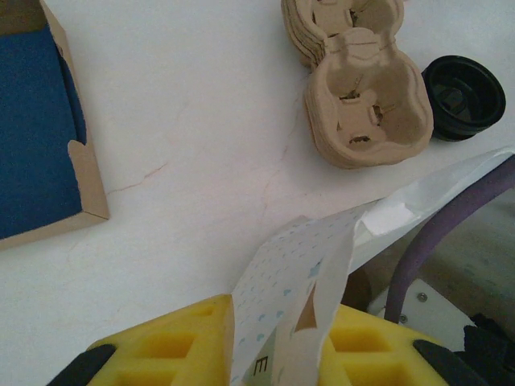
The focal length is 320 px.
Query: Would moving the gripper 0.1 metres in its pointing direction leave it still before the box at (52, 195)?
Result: Yep
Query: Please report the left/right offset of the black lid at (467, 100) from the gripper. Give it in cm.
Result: Right by 22.9 centimetres
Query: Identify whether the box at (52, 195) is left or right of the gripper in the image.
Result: Left
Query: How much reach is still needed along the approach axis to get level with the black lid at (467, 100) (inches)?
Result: 11.4 inches
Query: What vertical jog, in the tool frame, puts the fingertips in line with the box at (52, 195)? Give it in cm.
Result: Down by 5.5 centimetres
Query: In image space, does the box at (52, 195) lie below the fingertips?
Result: Nope
